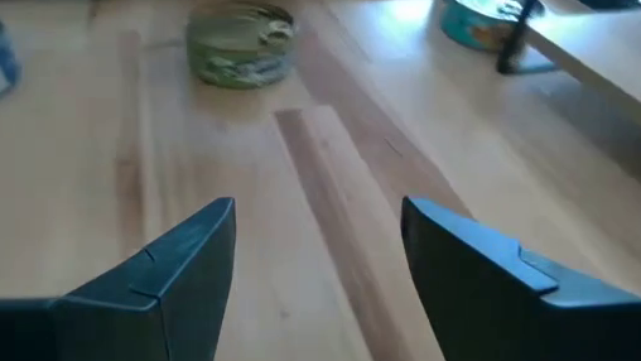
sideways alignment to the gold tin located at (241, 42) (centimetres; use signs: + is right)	-4
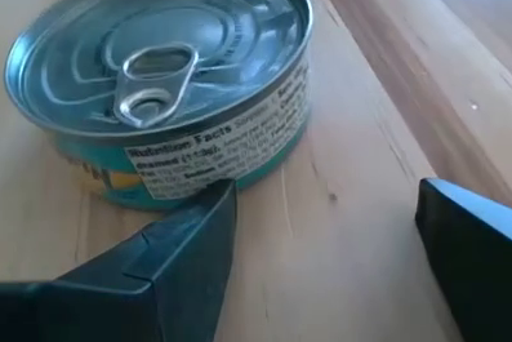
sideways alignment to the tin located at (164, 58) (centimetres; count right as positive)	-4
